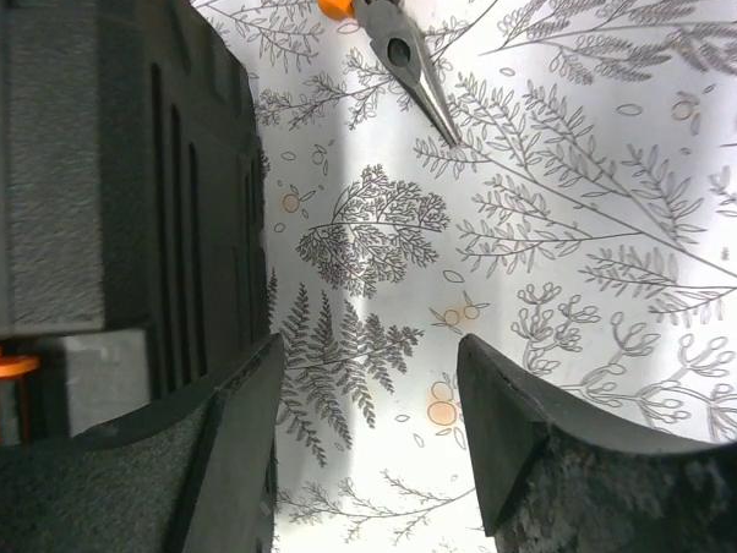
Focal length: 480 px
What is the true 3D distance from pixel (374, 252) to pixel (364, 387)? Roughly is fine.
6 cm

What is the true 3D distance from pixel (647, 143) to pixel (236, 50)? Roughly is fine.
19 cm

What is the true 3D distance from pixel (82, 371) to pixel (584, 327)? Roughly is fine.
17 cm

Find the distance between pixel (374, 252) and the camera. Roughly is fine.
22 cm

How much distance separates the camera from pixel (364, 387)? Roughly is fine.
23 cm

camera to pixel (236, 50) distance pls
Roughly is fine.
24 cm

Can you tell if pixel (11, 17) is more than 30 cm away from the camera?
no

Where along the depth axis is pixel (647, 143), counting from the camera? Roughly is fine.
17 cm

